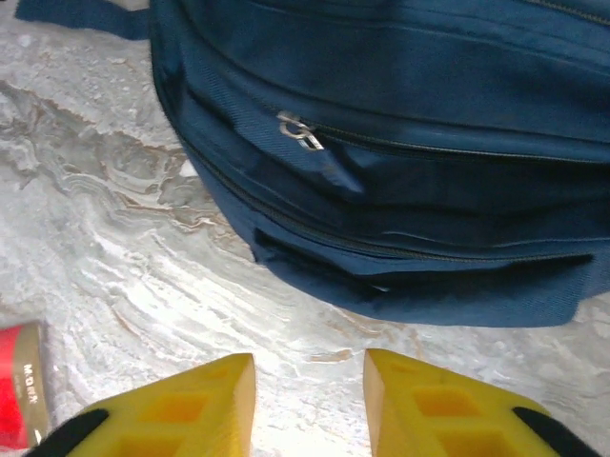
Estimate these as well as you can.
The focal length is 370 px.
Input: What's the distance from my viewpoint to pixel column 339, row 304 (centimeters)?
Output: 19.9 centimeters.
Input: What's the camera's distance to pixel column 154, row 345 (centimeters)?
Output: 23.7 centimeters.
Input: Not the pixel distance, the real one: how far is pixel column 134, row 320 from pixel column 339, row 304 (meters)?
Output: 0.138 meters.
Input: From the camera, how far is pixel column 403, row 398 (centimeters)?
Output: 6.7 centimeters.
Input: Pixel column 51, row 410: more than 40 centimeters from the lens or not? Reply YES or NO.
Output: NO.
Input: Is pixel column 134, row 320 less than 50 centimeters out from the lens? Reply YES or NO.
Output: YES.
